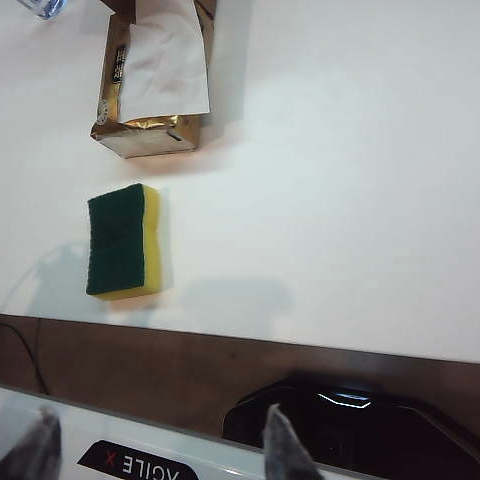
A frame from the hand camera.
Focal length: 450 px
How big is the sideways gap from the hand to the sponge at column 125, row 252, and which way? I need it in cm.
The lateral shift required before the jaws line up with the sponge at column 125, row 252 is 7.5 cm to the left.

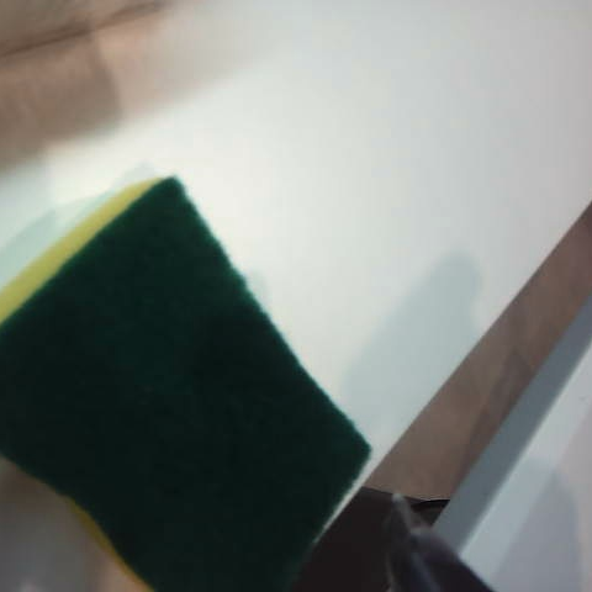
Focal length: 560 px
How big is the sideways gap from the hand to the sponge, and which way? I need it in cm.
The lateral shift required before the jaws line up with the sponge is 1.2 cm to the left.

